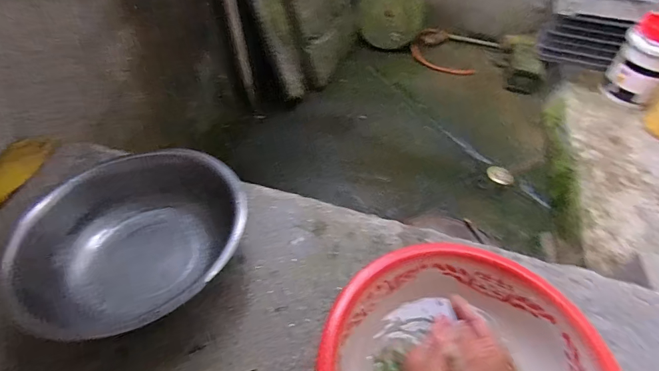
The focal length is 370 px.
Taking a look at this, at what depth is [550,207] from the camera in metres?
1.751

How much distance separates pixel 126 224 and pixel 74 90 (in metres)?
0.611

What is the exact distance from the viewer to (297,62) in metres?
2.176

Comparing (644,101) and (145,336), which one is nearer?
(145,336)

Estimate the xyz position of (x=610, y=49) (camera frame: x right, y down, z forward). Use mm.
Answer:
(1498, -725, 1953)

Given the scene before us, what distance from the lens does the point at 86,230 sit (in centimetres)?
66.1

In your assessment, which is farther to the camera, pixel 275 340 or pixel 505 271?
pixel 275 340

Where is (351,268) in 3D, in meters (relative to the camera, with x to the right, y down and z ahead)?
(0.039, 0.147, 0.658)

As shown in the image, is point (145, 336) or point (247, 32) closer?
point (145, 336)

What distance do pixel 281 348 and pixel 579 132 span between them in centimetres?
188.8

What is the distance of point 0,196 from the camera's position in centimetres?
79.0

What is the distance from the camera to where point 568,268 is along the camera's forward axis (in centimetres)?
67.3

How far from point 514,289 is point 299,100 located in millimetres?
1688

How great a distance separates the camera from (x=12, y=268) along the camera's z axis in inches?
22.17

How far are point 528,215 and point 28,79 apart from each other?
1.977 m

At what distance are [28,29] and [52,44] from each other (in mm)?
67

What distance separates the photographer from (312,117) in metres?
2.048

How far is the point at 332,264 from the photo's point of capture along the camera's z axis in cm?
66.9

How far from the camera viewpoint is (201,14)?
5.255ft

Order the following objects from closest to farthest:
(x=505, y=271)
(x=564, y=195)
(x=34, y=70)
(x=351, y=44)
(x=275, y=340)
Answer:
(x=505, y=271)
(x=275, y=340)
(x=34, y=70)
(x=564, y=195)
(x=351, y=44)

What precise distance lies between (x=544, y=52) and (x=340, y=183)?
60.37 inches

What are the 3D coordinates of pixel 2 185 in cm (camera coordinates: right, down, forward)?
(-69.5, 0.0, 79.8)

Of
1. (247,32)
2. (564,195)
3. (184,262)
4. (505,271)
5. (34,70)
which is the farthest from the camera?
(247,32)
